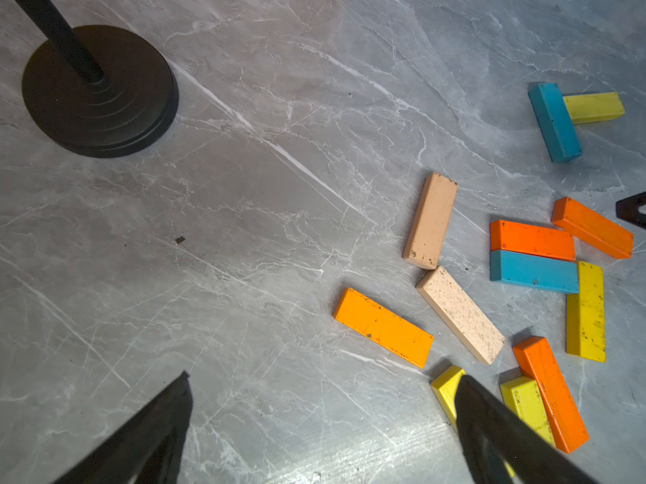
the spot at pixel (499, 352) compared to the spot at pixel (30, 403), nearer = the spot at pixel (30, 403)
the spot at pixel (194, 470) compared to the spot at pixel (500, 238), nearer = the spot at pixel (194, 470)
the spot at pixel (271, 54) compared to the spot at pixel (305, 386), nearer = the spot at pixel (305, 386)
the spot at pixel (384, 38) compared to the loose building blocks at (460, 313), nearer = the loose building blocks at (460, 313)
